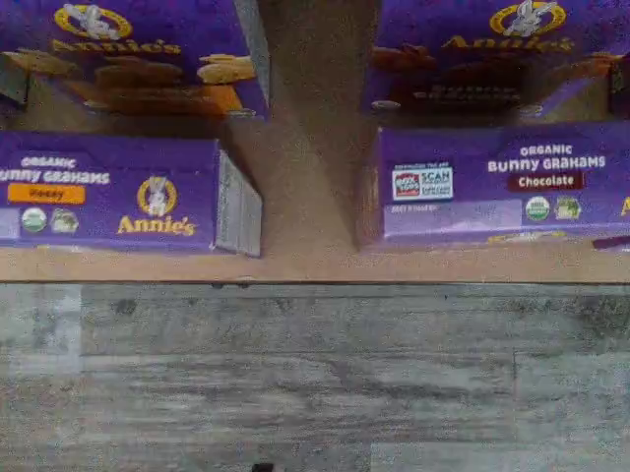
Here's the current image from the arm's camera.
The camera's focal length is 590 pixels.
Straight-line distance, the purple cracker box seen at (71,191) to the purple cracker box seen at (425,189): 0.147 m.
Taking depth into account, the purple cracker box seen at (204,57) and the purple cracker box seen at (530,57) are 0.177 m apart.
